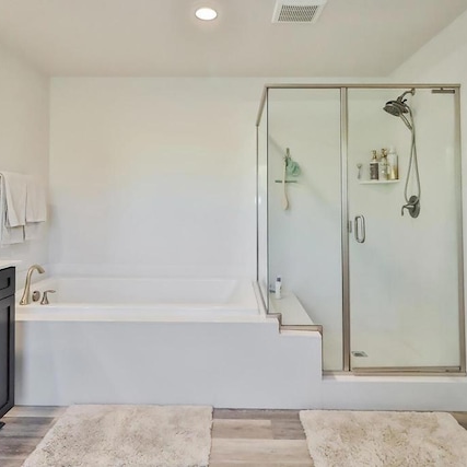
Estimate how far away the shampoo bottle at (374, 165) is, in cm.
284.8
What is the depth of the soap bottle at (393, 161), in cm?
286.9
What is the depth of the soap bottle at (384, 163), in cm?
286.3
